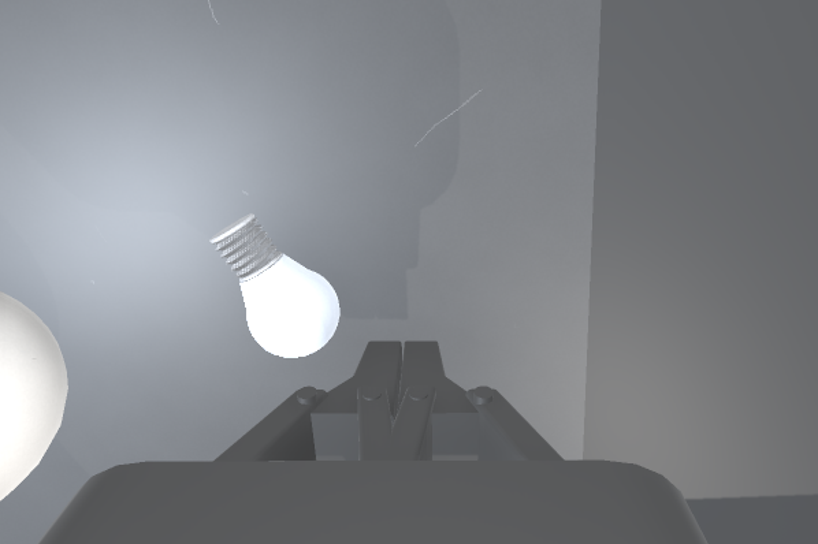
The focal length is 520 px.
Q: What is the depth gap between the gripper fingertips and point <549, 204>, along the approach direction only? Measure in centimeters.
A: Roughly 2.0 centimeters ahead of the tips.
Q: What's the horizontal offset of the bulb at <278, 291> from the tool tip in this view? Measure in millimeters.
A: About 33 millimeters left.
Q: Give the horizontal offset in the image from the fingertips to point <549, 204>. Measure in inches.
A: Looks like 1.7 inches right.
